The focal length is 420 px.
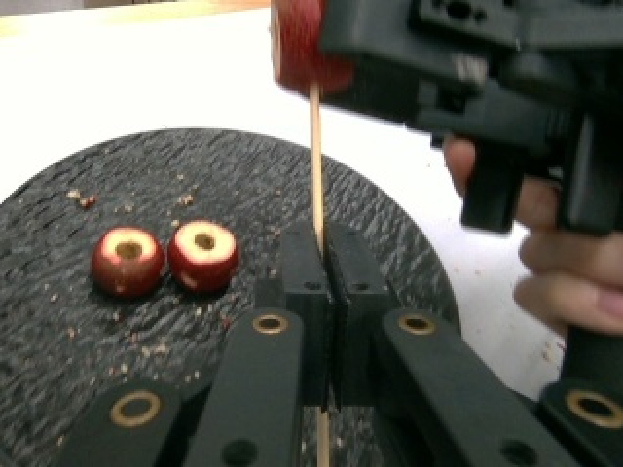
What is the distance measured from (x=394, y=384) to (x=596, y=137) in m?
0.09

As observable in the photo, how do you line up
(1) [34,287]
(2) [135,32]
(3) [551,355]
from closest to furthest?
(1) [34,287]
(3) [551,355]
(2) [135,32]

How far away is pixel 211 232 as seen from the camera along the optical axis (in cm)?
18.6

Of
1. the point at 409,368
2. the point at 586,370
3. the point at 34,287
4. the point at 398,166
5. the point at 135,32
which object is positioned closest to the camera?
the point at 409,368

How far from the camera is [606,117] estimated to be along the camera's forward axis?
0.365ft

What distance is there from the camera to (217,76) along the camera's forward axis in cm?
35.1

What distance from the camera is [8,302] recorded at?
14.9 centimetres

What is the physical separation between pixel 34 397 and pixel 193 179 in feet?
0.44

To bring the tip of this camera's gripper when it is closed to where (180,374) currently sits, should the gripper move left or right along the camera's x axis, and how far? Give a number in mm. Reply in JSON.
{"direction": "left", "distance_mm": 49}

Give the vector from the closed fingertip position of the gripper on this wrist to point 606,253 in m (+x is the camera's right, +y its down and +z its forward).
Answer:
(0.085, -0.002, 0.014)

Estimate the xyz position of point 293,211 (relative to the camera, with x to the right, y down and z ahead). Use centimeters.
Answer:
(-1.1, -1.3, 23.6)

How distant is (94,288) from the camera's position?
0.556ft

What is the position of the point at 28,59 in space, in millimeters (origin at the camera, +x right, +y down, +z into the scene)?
(-218, -135, 306)

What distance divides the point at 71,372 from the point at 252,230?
0.11 metres

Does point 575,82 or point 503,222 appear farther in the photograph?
point 503,222

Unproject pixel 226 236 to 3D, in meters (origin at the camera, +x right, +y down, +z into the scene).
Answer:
(-0.038, 0.001, 0.187)

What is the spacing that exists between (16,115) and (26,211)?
0.12 m

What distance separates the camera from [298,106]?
34.7 centimetres

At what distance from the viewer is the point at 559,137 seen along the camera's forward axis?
5.54 inches

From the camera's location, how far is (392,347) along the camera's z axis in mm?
67

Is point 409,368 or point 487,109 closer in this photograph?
point 409,368

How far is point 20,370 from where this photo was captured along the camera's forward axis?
0.438 feet

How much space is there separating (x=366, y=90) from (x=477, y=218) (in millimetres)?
61

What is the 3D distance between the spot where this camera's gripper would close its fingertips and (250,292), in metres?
0.09

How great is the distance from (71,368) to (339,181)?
0.17 metres

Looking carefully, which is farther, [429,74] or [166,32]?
[166,32]

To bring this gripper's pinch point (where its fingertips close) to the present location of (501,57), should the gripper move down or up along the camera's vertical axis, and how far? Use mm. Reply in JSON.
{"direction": "up", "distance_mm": 49}
